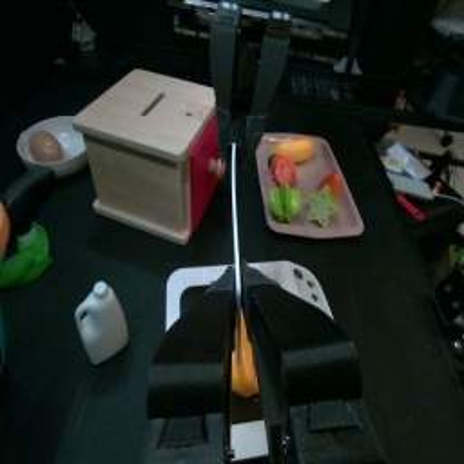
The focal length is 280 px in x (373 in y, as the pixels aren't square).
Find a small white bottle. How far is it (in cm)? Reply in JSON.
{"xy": [102, 327], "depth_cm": 27.4}
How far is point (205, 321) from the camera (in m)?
0.092
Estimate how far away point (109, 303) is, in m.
0.270
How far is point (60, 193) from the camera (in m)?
0.443
